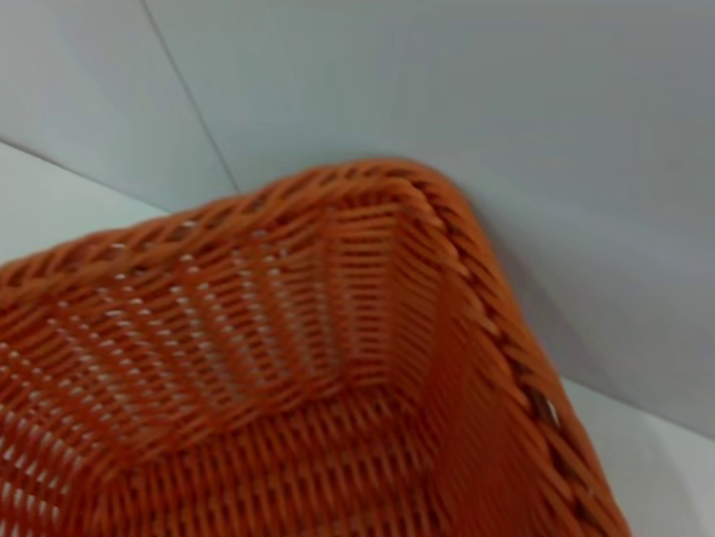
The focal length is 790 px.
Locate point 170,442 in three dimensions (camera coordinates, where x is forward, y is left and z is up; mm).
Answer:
(312, 72, -67)

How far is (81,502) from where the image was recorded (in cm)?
31.0

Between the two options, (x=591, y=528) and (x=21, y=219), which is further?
(x=21, y=219)

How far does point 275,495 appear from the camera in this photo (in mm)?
291

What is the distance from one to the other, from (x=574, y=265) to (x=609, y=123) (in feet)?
0.209

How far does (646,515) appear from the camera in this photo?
0.847 ft

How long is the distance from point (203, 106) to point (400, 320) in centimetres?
11.2

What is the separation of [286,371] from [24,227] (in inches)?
7.96

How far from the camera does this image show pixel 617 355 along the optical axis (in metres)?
0.265

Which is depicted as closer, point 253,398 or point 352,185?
point 352,185

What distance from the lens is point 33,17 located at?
13.33 inches

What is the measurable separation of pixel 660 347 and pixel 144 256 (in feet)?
0.552

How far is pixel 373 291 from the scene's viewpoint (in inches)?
11.17

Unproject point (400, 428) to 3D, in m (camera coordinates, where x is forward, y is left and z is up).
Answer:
(0.294, -0.016, -0.059)

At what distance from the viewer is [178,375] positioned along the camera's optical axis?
0.299 m

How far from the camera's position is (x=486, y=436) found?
0.748 ft

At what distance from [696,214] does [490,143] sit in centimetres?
5.8

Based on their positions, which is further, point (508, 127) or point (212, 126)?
point (212, 126)

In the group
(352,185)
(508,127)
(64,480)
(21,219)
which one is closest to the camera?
(508,127)

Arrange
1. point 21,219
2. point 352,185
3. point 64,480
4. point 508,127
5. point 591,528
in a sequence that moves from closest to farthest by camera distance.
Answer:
1. point 591,528
2. point 508,127
3. point 352,185
4. point 64,480
5. point 21,219

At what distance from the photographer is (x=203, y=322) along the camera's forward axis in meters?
0.286

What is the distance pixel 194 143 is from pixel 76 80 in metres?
0.069

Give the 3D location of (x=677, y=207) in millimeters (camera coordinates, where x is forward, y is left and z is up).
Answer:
(195, -79, 15)
